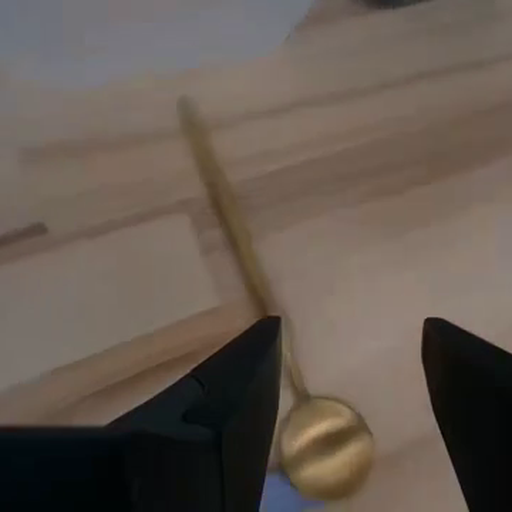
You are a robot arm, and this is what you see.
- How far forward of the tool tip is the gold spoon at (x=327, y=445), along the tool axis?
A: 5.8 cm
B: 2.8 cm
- A
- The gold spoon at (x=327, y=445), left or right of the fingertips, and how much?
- 0.5 cm to the left
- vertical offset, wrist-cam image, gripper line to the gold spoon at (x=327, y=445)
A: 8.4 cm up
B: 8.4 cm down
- B
